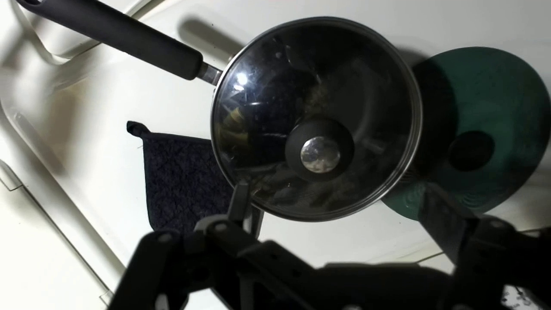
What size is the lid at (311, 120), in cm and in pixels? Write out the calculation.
Actual size ≈ 18.2 cm
Endpoints: (216, 155), (415, 83)
Size in the image = √((415 - 216)² + (155 - 83)²) = 212 px
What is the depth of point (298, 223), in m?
0.47
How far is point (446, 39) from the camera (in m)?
0.38
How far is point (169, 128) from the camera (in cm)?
40.9
